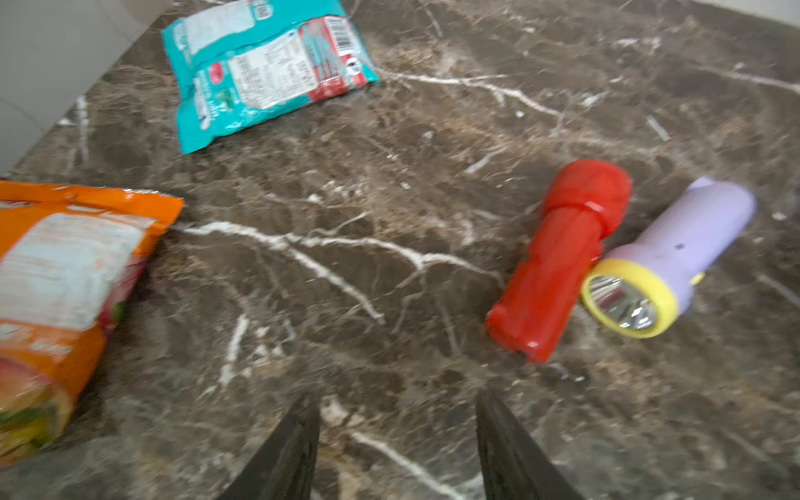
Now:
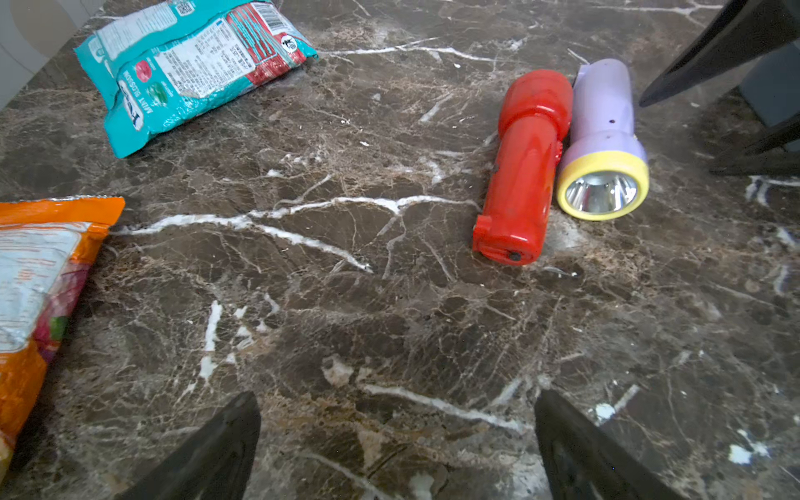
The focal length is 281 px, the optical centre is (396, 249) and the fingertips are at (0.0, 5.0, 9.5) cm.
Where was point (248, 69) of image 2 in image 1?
[310, 87]
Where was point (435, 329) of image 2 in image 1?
[428, 397]
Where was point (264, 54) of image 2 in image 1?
[327, 74]
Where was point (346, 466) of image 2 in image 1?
[324, 498]
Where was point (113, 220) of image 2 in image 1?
[172, 220]
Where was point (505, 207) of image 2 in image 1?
[523, 304]
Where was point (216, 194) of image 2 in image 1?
[260, 209]
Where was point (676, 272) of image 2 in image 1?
[690, 406]
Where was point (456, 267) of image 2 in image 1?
[463, 340]
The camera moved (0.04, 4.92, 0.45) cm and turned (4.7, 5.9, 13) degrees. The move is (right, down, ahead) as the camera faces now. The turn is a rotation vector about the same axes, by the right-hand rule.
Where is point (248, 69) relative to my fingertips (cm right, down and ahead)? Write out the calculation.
In image 1: (310, 87)
Lens distortion: small
Corrected for the turn = (310, 87) rotated by (-4.7, -5.9, -13) degrees = (249, 136)
Disparity in y = 136 - 69 = 67 px
Pixels from centre = 136 - 249 = -113 px
Depth = (focal length * move down - pixels from centre * move ahead) / disparity = (281 * 4.92 - (-113) * 0.45) / 67 = (1382.52 - (-50.85)) / 67 = 1433.37 / 67 = 21.4 cm
Right of the camera ≈ -11.3 cm
Down from the camera ≈ -12.9 cm
Offset = (right, down, depth) - fingertips = (-11.3, -12.9, 21.4) - (0.0, 5.0, 9.5) = (-11.3, -17.9, 11.9) cm
If I closed now, would that point be between the fingertips? no
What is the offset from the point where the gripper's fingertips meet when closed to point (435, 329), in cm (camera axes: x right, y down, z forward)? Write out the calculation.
In image 1: (428, 397)
Lens distortion: small
Corrected for the turn = (428, 397) rotated by (-4.7, -5.9, -13) degrees = (436, 417)
Disparity in y = 417 - 329 = 88 px
Pixels from centre = 417 - 249 = 168 px
Depth = (focal length * move down - pixels from centre * move ahead) / disparity = (281 * 4.92 - 168 * 0.45) / 88 = (1382.52 - 75.6) / 88 = 1306.92 / 88 = 14.9 cm
Right of the camera ≈ 2.0 cm
Down from the camera ≈ 4.0 cm
Offset = (right, down, depth) - fingertips = (2.0, 4.0, 14.9) - (0.0, 5.0, 9.5) = (2.0, -1.0, 5.4) cm
If I closed now, would that point be between the fingertips? no
